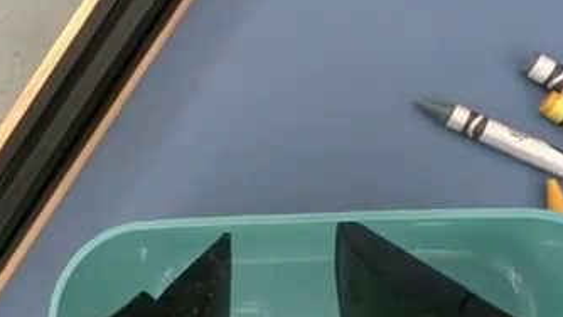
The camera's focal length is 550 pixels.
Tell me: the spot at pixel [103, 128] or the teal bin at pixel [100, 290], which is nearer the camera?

The teal bin at pixel [100, 290] is nearer the lens.

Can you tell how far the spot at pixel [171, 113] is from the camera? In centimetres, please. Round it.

Roughly 21 cm from the viewpoint.

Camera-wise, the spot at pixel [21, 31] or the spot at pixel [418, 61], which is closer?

The spot at pixel [418, 61] is nearer the lens.

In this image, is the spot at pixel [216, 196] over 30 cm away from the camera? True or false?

False.

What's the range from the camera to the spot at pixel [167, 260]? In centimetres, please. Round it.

About 19 cm from the camera.

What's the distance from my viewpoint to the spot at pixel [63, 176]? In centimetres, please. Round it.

The depth is 21 cm.

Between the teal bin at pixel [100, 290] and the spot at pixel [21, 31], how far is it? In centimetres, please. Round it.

110 cm

